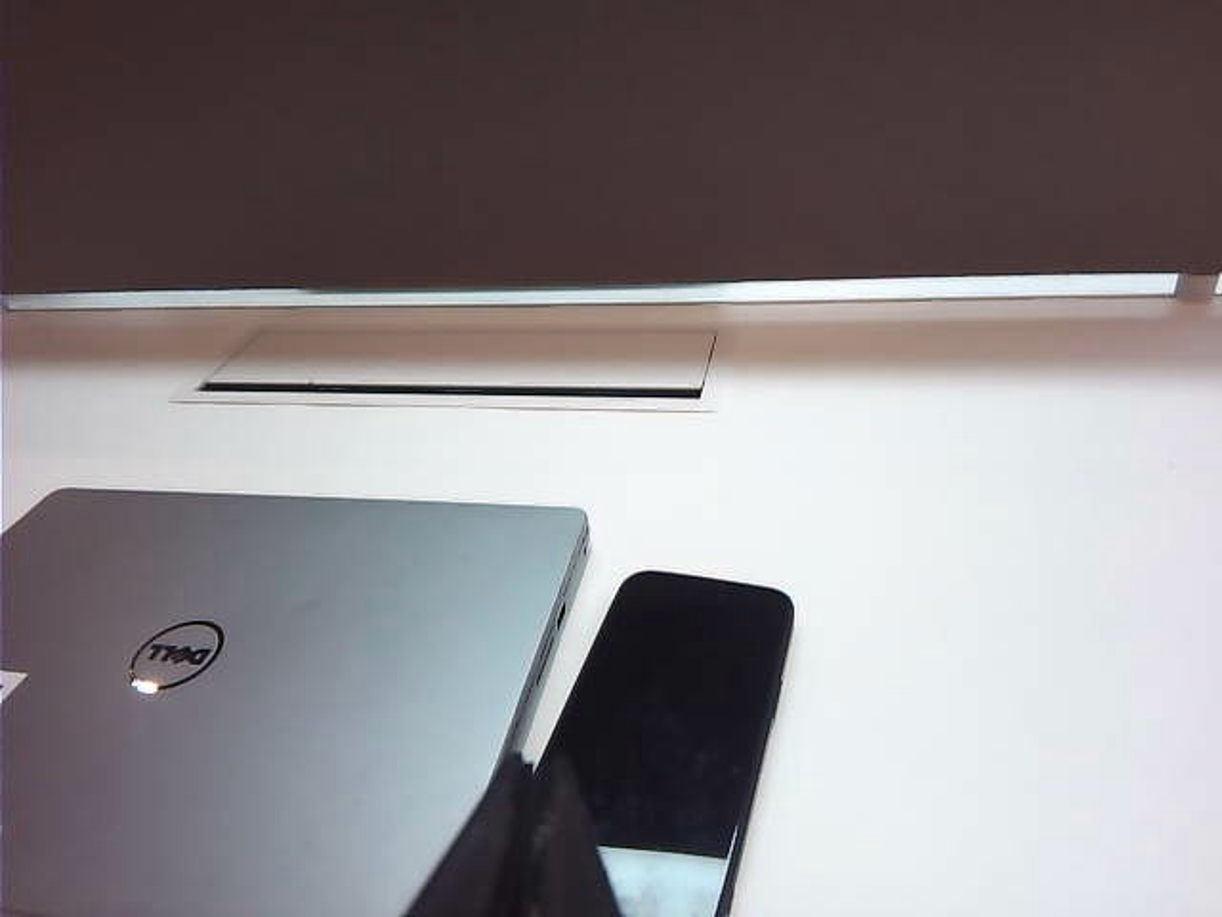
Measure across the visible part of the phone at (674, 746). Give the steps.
True size ≈ 7.9 cm
Endpoints: (559, 719), (758, 766)
Apparent size = √((758 − 559)² + (766 − 719)²) = 204 px
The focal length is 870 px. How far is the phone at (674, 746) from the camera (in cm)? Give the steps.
Distance from the camera = focal length × true size / apparent size = 870 × 7.9 / 204 = 33.7 cm
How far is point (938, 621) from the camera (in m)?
0.377
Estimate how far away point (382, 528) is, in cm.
44.4
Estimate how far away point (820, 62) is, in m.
0.531
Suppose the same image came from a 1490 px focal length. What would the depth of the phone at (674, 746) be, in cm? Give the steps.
Distance from the camera = focal length × true size / apparent size = 1490 × 7.9 / 204 = 57.7 cm
